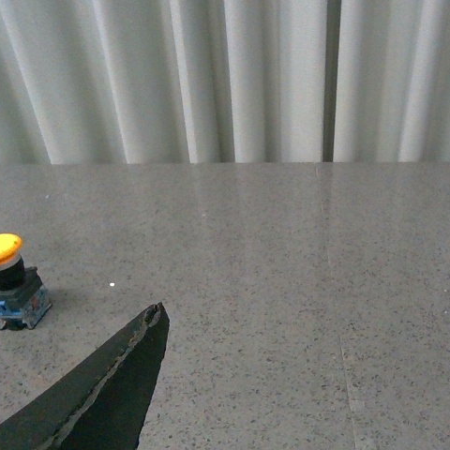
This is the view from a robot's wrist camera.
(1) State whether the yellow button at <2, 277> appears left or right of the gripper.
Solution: left
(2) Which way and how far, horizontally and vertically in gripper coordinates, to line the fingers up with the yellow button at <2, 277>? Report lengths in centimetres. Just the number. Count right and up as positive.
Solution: [-22.6, -11.0]
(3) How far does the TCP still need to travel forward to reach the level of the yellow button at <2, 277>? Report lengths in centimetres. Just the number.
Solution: 15.8
